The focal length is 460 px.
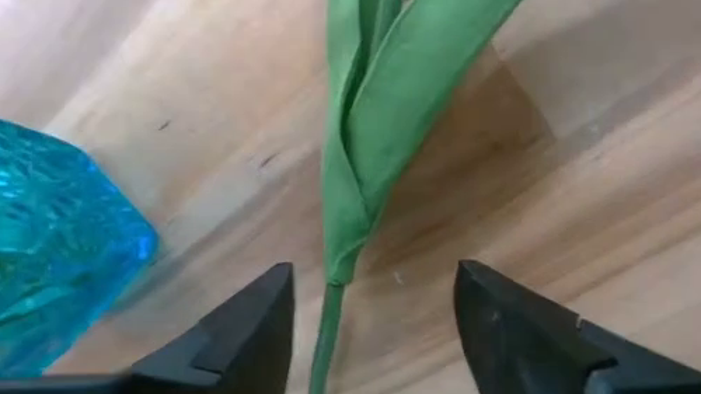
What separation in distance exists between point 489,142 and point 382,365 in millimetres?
59

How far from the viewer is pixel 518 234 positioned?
0.099 meters

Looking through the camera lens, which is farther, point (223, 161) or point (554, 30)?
point (223, 161)

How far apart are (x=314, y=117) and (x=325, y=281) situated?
40mm

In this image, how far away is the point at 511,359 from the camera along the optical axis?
79mm

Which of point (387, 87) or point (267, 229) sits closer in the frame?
point (387, 87)

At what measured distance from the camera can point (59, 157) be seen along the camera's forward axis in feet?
0.389

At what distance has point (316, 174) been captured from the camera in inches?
4.29

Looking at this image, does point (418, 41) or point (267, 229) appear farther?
point (267, 229)

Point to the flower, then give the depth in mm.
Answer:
(362,133), 94 mm

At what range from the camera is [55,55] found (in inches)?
4.84

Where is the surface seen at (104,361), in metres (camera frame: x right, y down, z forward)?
(-0.074, 0.050, 0.134)

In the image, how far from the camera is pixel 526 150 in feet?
0.315

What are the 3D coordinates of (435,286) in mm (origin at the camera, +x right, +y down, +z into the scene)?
(20, 21, 105)

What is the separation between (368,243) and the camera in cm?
10.9

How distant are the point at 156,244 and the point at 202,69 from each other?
0.164ft

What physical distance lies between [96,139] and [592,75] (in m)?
0.123

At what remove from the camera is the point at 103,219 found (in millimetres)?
118
